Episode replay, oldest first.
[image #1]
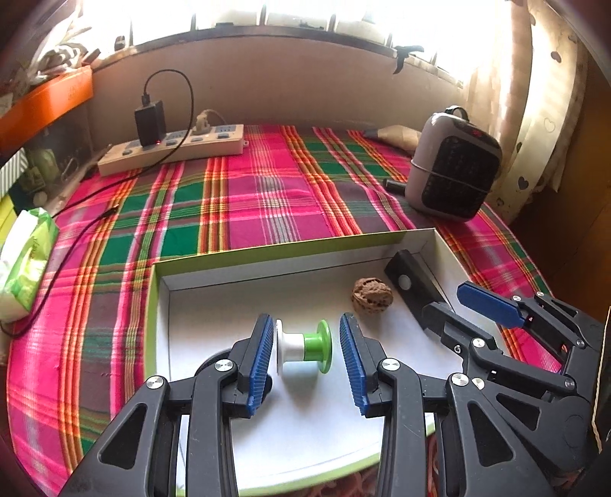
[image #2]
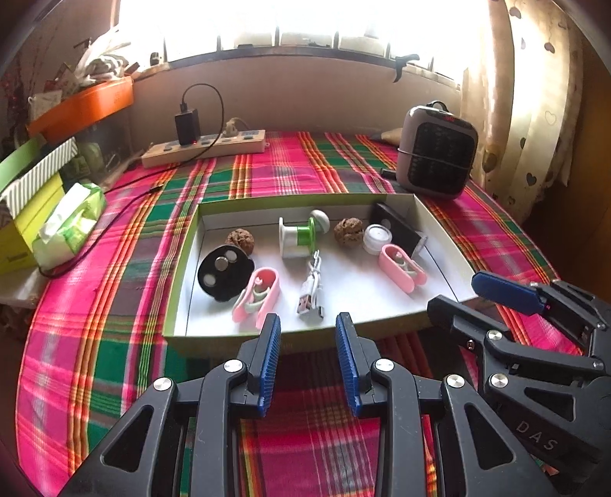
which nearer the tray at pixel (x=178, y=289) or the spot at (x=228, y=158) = The tray at pixel (x=178, y=289)
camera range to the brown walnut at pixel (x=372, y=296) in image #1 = 154 millimetres
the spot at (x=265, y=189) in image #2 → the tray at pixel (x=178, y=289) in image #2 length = 189 millimetres
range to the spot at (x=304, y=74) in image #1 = 362 millimetres
